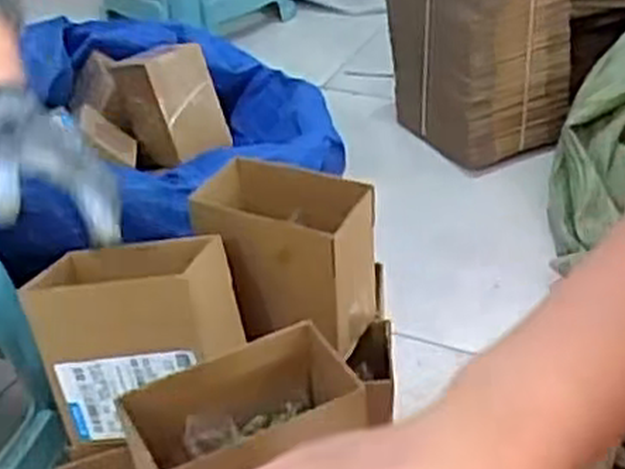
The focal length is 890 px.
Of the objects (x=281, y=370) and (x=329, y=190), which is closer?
(x=281, y=370)

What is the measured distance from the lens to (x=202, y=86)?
48.97 inches

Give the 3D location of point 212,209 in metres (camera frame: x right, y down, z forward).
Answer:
(-0.089, -0.022, 0.808)

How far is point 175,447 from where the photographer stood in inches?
26.18

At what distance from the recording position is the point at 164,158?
4.202 ft

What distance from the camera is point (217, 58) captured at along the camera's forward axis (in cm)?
136.6

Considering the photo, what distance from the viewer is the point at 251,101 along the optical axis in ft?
4.595

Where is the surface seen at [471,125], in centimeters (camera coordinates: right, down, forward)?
(24.3, -16.6, 134.4)

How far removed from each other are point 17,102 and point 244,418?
325 mm

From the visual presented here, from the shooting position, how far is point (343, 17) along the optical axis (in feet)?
6.463

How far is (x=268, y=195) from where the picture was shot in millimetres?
837

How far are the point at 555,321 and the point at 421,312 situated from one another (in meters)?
0.773

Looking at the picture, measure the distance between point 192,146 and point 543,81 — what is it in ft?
1.816

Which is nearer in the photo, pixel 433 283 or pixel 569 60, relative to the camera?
pixel 433 283

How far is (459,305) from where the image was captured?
1.090 m

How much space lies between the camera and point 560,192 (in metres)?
1.252

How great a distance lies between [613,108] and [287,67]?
921 mm

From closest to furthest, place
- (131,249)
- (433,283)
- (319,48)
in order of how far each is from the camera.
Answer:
(131,249) → (433,283) → (319,48)

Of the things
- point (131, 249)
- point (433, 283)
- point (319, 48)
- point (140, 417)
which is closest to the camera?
point (140, 417)

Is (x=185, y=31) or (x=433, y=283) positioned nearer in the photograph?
(x=433, y=283)

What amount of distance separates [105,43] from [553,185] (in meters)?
0.691

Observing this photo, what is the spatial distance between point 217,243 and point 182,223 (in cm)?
30.3

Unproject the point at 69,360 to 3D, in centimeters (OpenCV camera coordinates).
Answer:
(-20.1, 10.5, 76.0)
